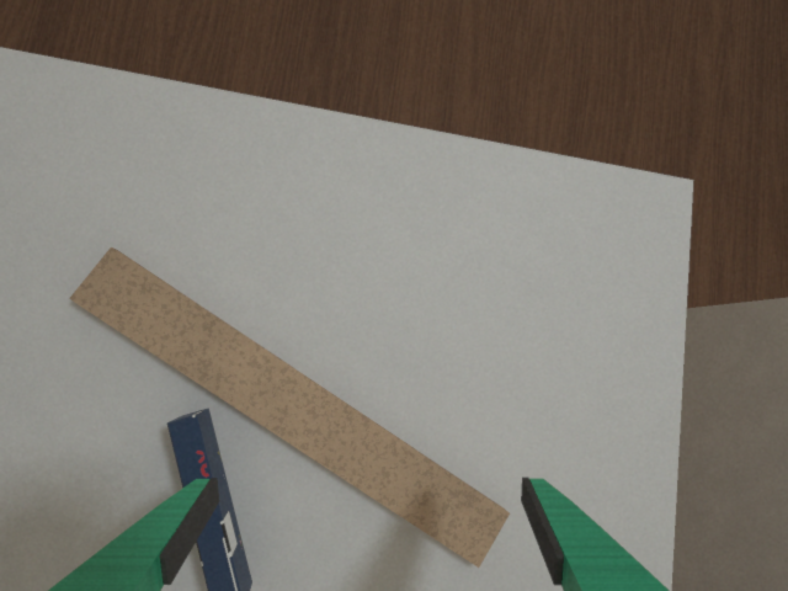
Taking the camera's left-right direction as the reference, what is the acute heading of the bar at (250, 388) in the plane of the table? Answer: About 34 degrees
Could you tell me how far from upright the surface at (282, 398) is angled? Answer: About 90 degrees
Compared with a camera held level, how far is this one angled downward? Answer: About 80 degrees
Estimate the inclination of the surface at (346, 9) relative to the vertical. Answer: About 90 degrees
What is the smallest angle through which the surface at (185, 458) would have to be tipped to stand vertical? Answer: About 89 degrees
